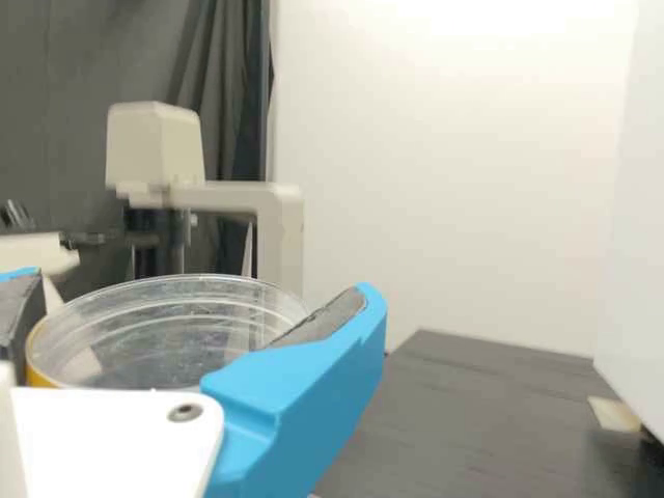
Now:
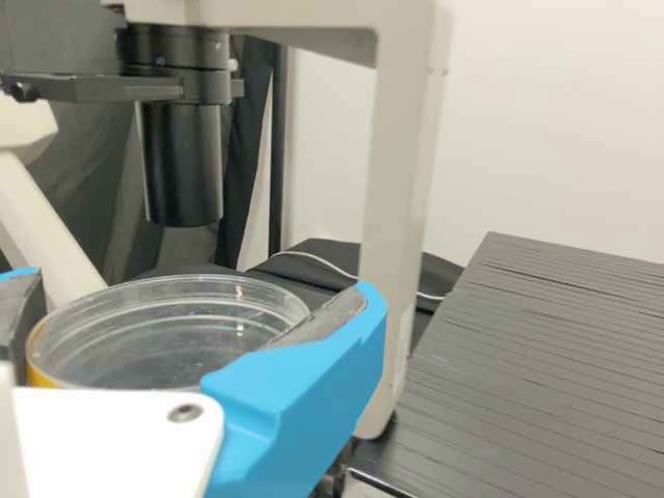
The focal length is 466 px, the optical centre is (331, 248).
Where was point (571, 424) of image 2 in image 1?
[414, 448]
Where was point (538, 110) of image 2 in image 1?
[459, 226]
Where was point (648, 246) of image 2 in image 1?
[565, 334]
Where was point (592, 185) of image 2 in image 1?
[510, 284]
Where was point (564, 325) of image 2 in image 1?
[444, 389]
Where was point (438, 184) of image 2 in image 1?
[388, 287]
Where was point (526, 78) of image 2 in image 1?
[446, 202]
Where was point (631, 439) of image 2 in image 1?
[453, 456]
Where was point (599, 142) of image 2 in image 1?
[509, 250]
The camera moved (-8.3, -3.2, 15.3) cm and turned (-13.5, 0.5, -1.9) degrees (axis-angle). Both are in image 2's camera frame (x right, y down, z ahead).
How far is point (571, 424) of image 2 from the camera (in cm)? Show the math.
In image 1: (414, 448)
Lens distortion: small
With the camera's turn undone = (414, 448) rotated by (13.5, -0.5, 1.9) degrees = (400, 330)
Shift in x = 400 - 571 = -171 px
Pixels from centre = 400 - 331 = 69 px
Depth = (focal length · move right - pixels from centre · move ahead) / shift = (466 · (-8.3) - 69 · 15.3) / (-171) = (-3867.8 - 1055.7) / (-171) = -4923.5 / (-171) = 28.8 cm
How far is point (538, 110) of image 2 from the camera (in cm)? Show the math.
In image 1: (459, 226)
Lens distortion: small
With the camera's turn undone = (459, 226) rotated by (13.5, -0.5, 1.9) degrees = (462, 117)
Shift in x = 462 - 538 = -76 px
Pixels from centre = 462 - 331 = 131 px
Depth = (focal length · move right - pixels from centre · move ahead) / shift = (466 · (-8.3) - 131 · 15.3) / (-76) = (-3867.8 - 2004.3) / (-76) = -5872.1 / (-76) = 77.3 cm
